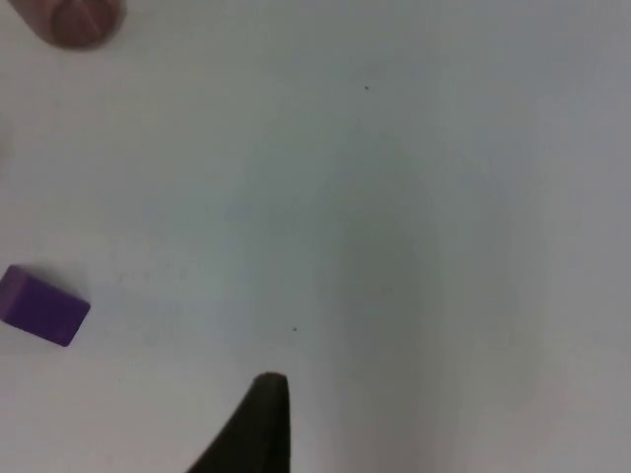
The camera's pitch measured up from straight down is 17 deg.
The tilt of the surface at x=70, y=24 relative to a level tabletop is 84 deg.
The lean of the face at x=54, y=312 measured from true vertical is 32 deg.
